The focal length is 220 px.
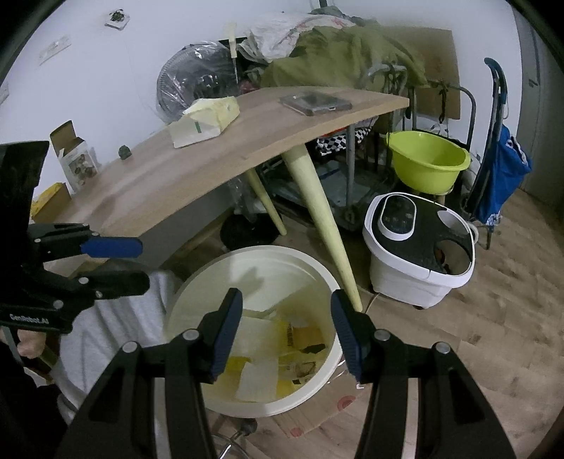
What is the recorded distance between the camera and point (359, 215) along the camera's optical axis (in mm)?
937

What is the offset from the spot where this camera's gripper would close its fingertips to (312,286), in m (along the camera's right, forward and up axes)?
(0.037, 0.161, -0.033)

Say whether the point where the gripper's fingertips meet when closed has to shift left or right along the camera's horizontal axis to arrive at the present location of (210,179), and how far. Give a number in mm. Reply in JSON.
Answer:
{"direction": "left", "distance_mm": 76}

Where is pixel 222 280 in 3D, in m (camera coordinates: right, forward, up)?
(-0.096, 0.315, -0.068)

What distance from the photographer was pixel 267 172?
1.316m

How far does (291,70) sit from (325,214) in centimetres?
51.7

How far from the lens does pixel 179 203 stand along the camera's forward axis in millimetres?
196

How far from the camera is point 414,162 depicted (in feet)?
2.246

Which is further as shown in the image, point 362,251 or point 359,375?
point 362,251

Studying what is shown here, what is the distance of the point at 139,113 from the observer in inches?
26.53

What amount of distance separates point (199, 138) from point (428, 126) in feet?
5.861

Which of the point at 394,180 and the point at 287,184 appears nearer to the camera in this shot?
the point at 394,180

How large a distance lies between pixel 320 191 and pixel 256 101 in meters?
0.295

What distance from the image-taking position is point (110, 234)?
0.577ft

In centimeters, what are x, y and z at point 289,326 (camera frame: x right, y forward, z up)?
(0.8, 33.2, -14.9)

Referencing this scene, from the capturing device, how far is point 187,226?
1210mm

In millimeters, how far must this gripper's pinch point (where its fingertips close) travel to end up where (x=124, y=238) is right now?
145

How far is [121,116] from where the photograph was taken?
2.023 ft

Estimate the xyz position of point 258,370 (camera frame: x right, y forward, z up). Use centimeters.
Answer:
(-3.7, 26.1, -19.0)

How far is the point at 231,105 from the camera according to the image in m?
0.326

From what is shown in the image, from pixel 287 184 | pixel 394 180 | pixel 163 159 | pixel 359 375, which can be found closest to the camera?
pixel 359 375

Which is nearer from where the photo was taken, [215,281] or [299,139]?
[299,139]

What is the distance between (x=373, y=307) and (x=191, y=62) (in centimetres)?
125.4

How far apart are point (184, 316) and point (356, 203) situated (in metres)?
0.920

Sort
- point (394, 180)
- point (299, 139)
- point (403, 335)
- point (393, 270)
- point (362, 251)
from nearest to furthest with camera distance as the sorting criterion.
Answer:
point (299, 139)
point (393, 270)
point (403, 335)
point (362, 251)
point (394, 180)

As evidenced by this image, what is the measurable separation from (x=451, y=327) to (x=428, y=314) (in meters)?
0.124

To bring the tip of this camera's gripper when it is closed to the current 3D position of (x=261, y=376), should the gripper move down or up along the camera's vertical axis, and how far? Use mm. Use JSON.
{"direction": "down", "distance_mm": 158}
